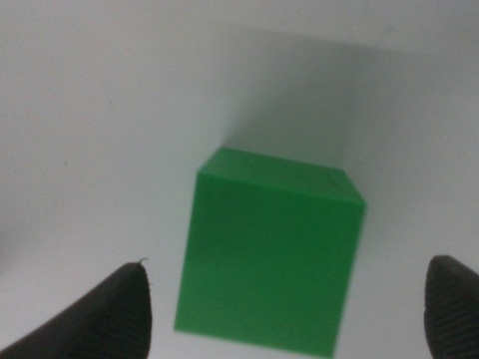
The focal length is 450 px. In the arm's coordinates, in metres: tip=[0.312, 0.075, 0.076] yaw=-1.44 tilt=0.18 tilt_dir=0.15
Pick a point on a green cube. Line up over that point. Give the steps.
Green cube: at (269, 261)
Spot straight below the gripper: (289, 271)
Gap right in the picture ≈ -0.006 m
Gap up in the picture ≈ 0.003 m
Picture right, in the arm's axes = (cos(yaw), sin(yaw)) = (cos(-1.44), sin(-1.44)) = (0.130, -0.991)
Picture up, in the arm's axes = (-sin(yaw), cos(yaw)) = (0.991, 0.130)
Move = gap right × picture right + gap up × picture up = -0.006 × (0.130, -0.991) + 0.003 × (0.991, 0.130) = (0.002, 0.006) m
Target = tip + move = (0.312, 0.075) + (0.002, 0.006) = (0.314, 0.081) m
Distance to move = √(0.002² + 0.006²) = 0.006 m
Lined up already (within 0.02 m)? 0.006 < 0.02, so yes
